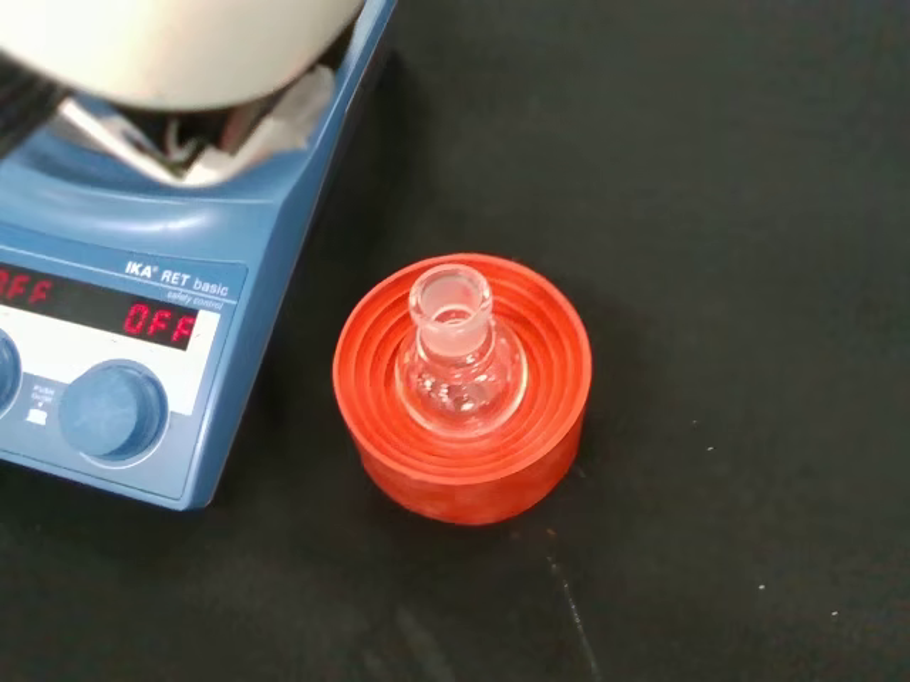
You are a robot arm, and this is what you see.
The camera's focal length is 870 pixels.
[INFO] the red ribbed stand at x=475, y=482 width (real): 9.2cm
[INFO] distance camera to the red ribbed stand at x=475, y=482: 29.5cm
